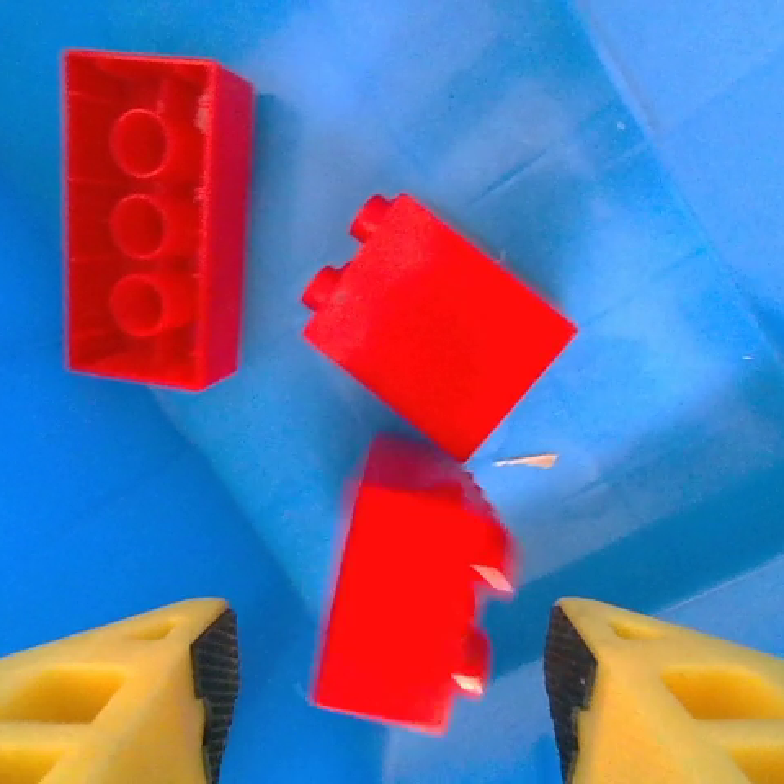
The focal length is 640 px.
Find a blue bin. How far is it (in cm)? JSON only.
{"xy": [681, 167], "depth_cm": 12.8}
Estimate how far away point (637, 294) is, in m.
0.135
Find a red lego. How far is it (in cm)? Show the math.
Location: (159, 126)
Endpoints: (159, 57), (159, 384)
Span in pixels = 384 - 57 = 327 px
Real span ~ 6.4 cm
Distance = focal length * real span / span in pixels = 640 * 6.4 / 327 = 12.5 cm
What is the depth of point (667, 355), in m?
0.136
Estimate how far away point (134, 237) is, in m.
0.131
